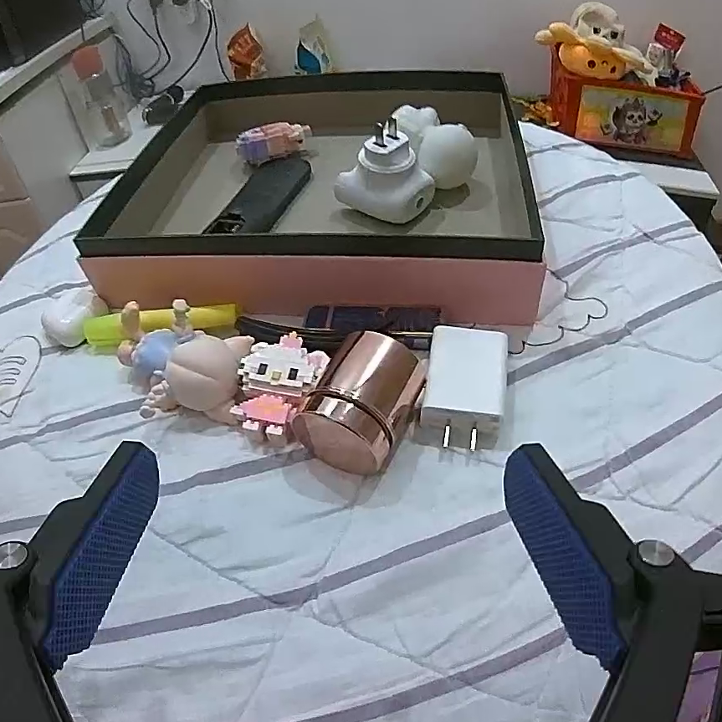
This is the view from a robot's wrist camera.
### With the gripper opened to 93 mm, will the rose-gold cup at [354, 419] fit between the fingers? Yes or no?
yes

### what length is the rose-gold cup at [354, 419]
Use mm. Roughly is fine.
approx. 65 mm

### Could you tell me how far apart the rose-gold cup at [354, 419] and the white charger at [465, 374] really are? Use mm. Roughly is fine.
approx. 64 mm

